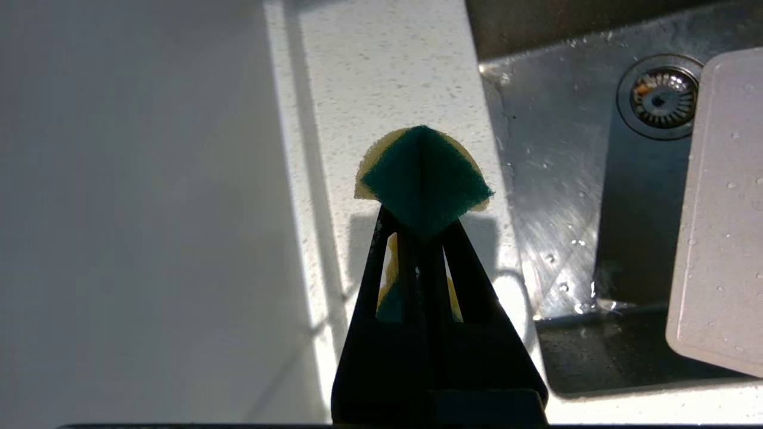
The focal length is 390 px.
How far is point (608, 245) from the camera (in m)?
0.515
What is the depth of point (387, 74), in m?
0.372
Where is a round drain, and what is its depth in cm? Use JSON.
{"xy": [658, 84], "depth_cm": 52.6}
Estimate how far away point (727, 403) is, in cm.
28.6
